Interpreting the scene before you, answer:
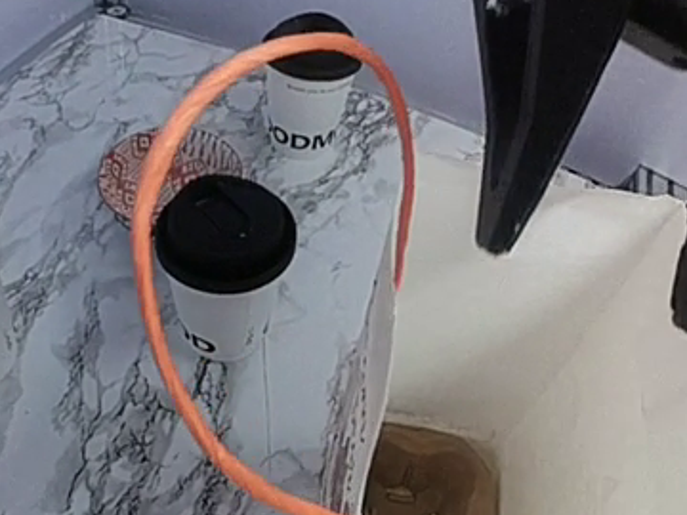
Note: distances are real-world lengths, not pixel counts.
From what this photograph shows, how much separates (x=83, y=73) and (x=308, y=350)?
429 millimetres

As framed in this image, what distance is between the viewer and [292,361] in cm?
47.2

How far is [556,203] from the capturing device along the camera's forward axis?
0.812ft

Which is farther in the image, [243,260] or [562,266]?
[243,260]

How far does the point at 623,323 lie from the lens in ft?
0.87

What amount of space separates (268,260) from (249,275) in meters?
0.01

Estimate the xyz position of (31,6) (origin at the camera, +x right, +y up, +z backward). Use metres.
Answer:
(-0.372, 0.312, -0.681)

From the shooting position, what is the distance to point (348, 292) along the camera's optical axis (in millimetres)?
521

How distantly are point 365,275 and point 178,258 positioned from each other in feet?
0.66

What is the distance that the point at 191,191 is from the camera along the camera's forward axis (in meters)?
0.40

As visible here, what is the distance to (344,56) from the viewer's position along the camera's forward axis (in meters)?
0.54

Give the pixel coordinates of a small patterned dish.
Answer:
[123,180]

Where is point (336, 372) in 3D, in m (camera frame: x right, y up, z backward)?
(-0.005, -0.085, -0.471)

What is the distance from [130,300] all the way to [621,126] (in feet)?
1.87

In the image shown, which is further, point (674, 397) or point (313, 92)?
point (313, 92)

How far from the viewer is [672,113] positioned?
66.6cm

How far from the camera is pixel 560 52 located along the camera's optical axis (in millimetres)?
122

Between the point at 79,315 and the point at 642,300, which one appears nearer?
the point at 642,300
